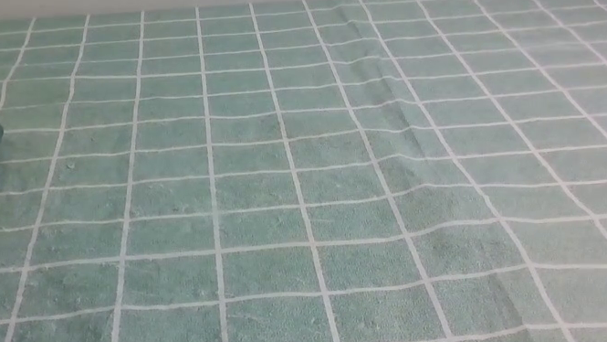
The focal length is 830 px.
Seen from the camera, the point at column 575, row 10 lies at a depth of 28.3 in.
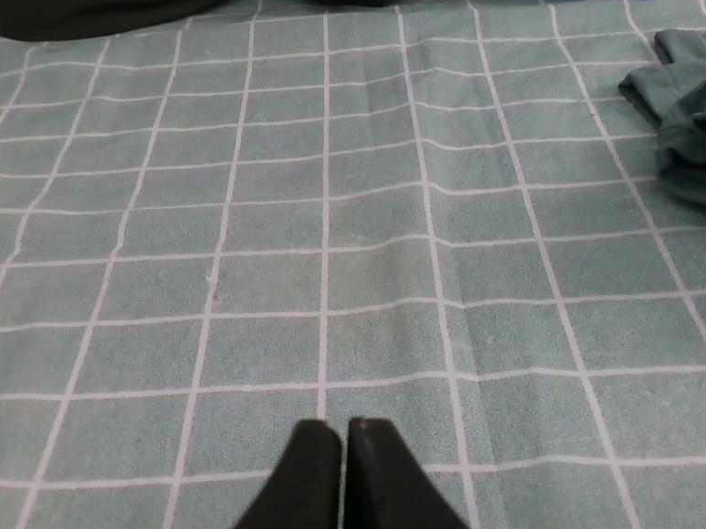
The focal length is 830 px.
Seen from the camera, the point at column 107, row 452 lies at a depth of 11.2 in.
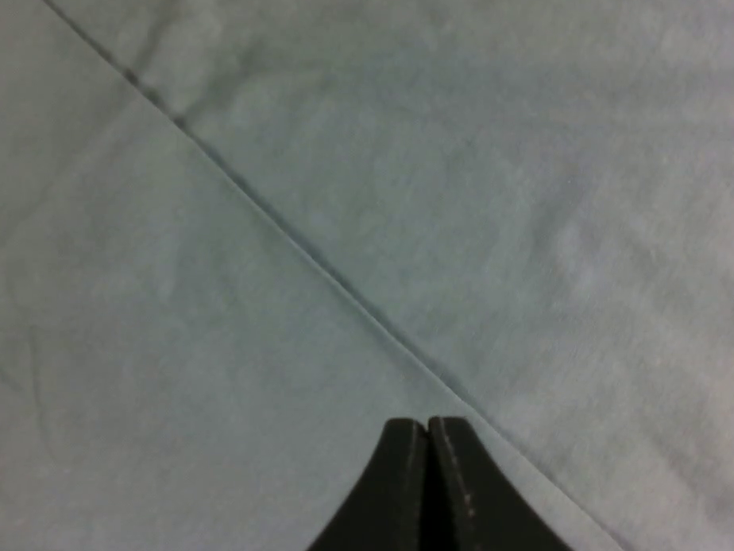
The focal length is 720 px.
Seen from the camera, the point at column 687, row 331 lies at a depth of 9.5 in.
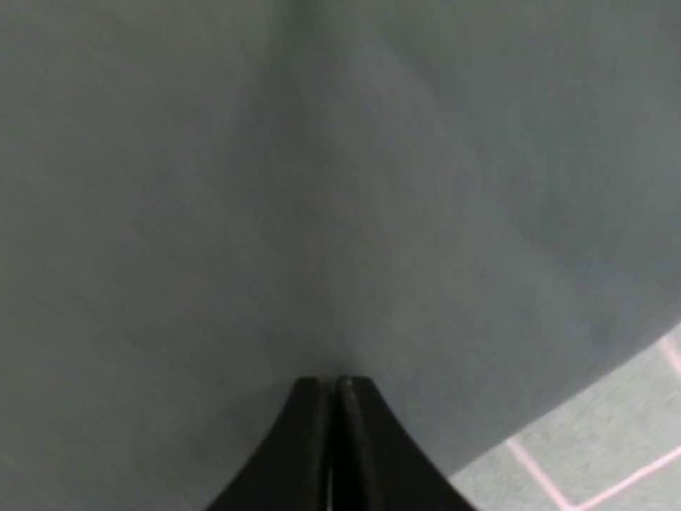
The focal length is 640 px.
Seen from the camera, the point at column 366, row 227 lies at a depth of 5.2 in.
